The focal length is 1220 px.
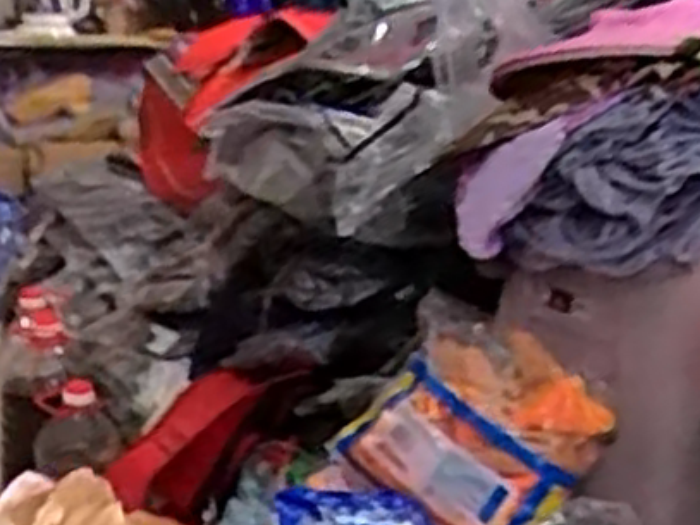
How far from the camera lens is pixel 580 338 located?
4.668 ft

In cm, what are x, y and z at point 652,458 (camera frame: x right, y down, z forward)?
(32.7, 21.2, 130.6)

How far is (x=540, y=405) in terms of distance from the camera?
1279 millimetres

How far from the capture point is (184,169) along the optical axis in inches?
92.20

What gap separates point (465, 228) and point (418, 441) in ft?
0.780

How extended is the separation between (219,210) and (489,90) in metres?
0.854

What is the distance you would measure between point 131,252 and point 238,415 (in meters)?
0.758

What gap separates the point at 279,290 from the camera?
175.9 cm

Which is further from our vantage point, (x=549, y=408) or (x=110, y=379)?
(x=110, y=379)

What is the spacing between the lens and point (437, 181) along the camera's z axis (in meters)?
1.488

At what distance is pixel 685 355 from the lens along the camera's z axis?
4.242 feet

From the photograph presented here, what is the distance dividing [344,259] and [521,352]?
398 mm

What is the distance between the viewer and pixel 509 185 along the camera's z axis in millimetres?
1299

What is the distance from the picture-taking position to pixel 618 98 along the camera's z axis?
1.229 meters

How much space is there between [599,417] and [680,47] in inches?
15.03

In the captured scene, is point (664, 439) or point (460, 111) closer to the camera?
point (664, 439)

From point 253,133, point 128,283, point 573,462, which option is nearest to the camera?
point 573,462

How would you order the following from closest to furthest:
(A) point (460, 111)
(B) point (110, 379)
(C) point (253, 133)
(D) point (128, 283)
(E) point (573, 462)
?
(E) point (573, 462) < (A) point (460, 111) < (C) point (253, 133) < (B) point (110, 379) < (D) point (128, 283)

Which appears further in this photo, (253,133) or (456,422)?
(253,133)

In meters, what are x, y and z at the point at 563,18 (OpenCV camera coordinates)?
(0.292, -0.335, 1.669)

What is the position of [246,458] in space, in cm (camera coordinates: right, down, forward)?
(-13.0, 24.6, 152.4)

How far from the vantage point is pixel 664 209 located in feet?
3.933

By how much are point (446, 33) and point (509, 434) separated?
19.63 inches
